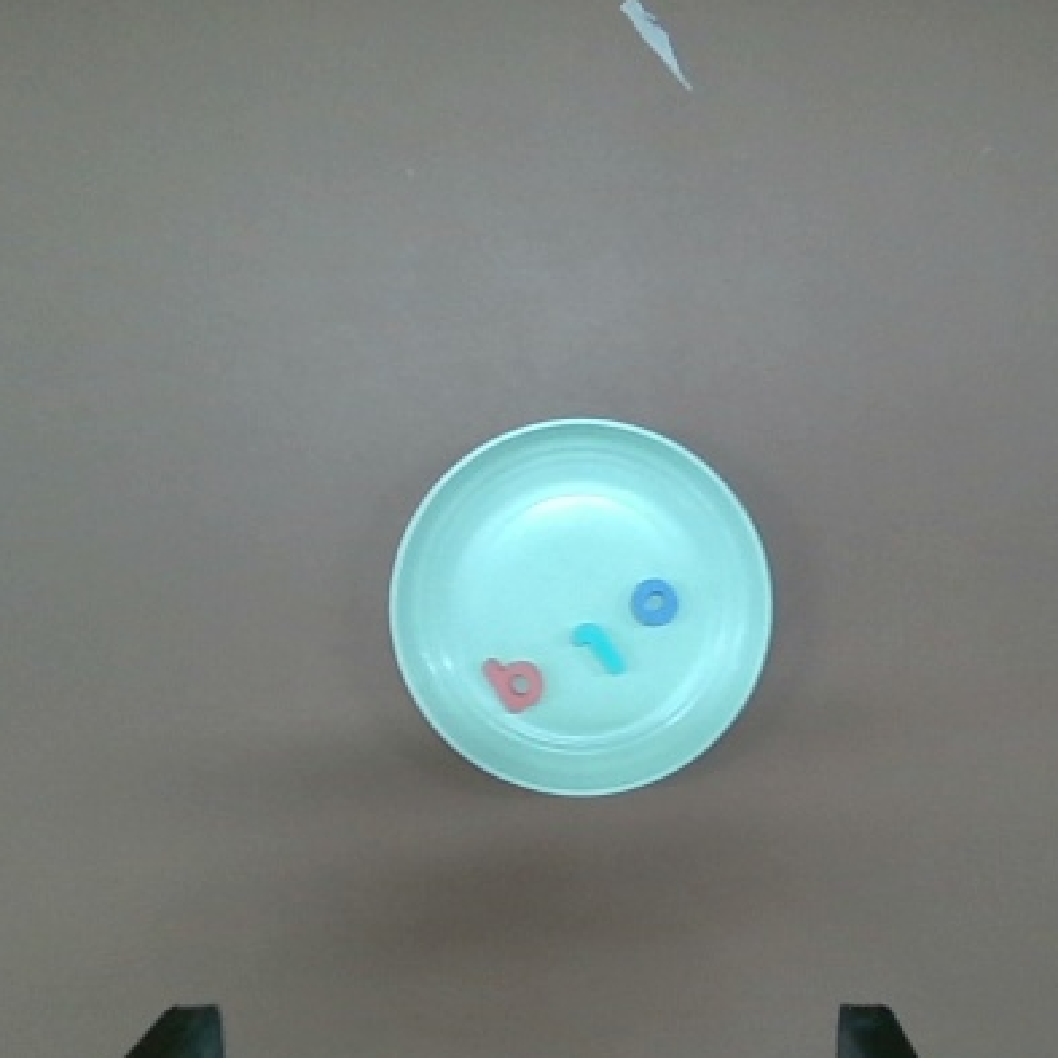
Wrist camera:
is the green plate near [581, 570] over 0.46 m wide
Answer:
No.
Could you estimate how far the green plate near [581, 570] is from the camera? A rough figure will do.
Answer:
56 cm.
